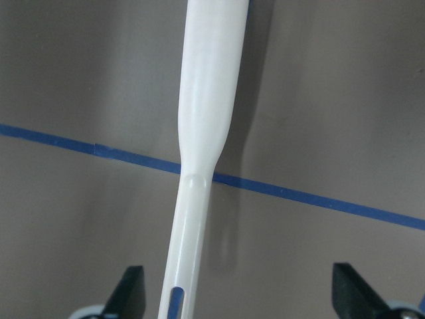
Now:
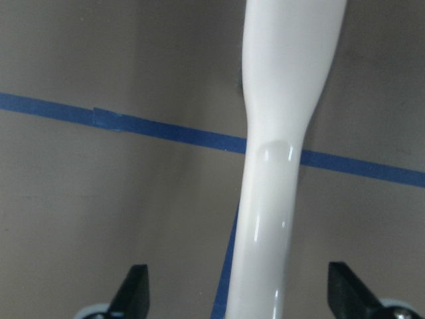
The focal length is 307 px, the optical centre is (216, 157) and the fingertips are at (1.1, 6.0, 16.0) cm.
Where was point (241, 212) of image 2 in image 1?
[173, 223]
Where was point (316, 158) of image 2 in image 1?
[244, 182]
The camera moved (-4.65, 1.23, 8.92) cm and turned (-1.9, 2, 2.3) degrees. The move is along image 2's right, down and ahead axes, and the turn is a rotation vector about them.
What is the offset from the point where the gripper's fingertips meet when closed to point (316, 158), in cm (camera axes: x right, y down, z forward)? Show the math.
Same point in image 1: (244, 182)
Lens distortion: small
Without the rotation = (244, 182) rotated by (1.9, -2, -2.3) degrees = (234, 171)
Disparity in x = 234 − 316 = -82 px
Pixels from centre = 234 − 216 = 18 px
Depth = (focal length × move right − pixels from centre × move ahead) ÷ disparity = (307 × (-4.65) − 18 × 8.92) ÷ (-82) = (-1427.55 − 160.56) ÷ (-82) = -1588.11 ÷ (-82) = 19.4 cm
Right of the camera = (x − centre x) × depth ÷ focal length = (316 − 216) × 19.4 ÷ 307 = 6.3 cm
Down from the camera = (y − centre y) × depth ÷ focal length = (158 − 157) × 19.4 ÷ 307 = 0.1 cm
From the fingertips = (right, down, depth) − fingertips = (6.3, 0.1, 19.4) − (1.1, 6.0, 16.0) = (5.2, -5.9, 3.4) cm
Between the fingers? no
